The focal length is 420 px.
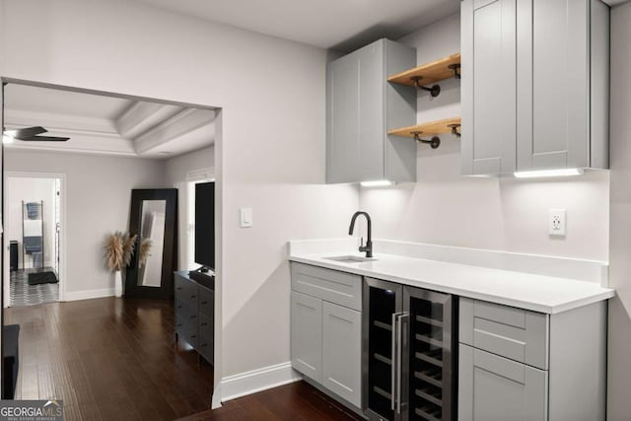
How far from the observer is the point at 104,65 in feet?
7.73

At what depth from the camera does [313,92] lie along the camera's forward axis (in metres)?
3.22

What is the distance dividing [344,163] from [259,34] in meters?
1.08

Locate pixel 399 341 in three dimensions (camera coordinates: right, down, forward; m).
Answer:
(0.42, 0.66, 2.13)

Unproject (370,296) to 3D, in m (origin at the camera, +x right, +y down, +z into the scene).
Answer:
(0.31, 0.48, 2.38)

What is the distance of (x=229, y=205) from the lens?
2811 mm

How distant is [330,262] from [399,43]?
1.58 metres

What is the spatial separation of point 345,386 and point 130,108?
435cm

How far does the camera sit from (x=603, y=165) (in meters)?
1.92

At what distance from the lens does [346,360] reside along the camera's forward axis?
2.53 meters

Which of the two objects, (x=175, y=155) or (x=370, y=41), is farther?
(x=175, y=155)

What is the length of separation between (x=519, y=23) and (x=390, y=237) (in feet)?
5.33

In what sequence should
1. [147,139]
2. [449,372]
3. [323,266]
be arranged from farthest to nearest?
1. [147,139]
2. [323,266]
3. [449,372]

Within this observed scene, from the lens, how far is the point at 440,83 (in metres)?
2.79

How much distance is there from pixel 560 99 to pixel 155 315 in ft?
16.5

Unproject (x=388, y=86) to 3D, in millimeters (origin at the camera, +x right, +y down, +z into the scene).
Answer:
(488, -826, 2822)

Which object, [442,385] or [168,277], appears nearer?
[442,385]

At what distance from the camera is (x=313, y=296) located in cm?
282

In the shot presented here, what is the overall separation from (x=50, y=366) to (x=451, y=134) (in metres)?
3.71

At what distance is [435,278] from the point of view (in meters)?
2.11

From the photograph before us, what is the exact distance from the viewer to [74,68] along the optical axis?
227 centimetres

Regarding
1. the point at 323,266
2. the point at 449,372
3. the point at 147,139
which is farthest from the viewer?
the point at 147,139

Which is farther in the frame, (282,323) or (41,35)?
(282,323)
